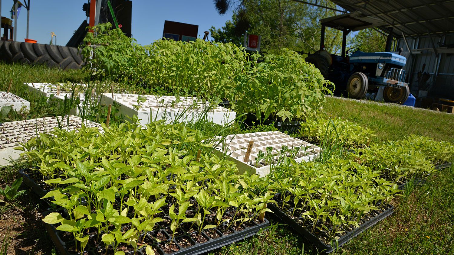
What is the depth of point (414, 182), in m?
3.004
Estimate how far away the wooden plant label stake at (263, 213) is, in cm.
181.5
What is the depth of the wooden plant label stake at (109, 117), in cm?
243.6
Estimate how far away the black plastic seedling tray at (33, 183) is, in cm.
181.0
